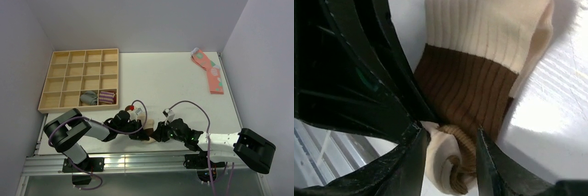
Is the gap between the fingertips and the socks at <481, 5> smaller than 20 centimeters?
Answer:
Yes.
